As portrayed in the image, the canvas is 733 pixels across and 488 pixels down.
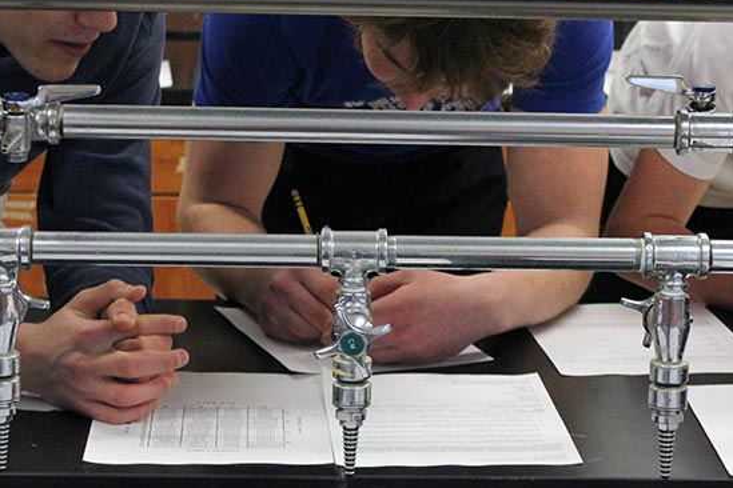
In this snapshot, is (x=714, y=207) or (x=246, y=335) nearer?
(x=246, y=335)

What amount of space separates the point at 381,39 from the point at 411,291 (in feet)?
0.88

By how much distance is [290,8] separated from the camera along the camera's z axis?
122 centimetres

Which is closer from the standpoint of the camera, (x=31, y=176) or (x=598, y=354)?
(x=598, y=354)

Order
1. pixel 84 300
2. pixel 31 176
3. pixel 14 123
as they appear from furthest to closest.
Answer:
pixel 31 176
pixel 84 300
pixel 14 123

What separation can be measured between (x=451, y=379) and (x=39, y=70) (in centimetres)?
54

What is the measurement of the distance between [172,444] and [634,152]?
0.94m

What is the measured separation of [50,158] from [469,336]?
541mm

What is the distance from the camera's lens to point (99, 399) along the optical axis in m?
1.45

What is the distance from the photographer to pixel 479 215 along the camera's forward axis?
224 cm

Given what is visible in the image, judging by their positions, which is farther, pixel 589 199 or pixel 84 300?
pixel 589 199

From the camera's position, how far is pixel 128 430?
4.73 ft

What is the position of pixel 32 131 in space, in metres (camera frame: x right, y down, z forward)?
(-0.26, -0.09, 1.19)

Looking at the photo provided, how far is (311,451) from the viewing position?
1.40 meters

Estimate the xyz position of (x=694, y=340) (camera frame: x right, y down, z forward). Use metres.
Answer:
(0.37, 0.11, 1.72)

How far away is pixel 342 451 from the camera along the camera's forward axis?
1.37m

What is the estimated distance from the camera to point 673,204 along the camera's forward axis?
187 cm

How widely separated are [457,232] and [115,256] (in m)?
1.05

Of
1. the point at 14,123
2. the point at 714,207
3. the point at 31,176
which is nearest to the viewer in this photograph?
the point at 14,123

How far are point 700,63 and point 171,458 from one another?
83 cm

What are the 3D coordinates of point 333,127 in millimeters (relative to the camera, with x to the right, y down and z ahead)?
(-26, -92, 1205)

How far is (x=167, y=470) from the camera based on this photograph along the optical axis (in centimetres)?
136

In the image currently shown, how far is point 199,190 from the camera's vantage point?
192cm
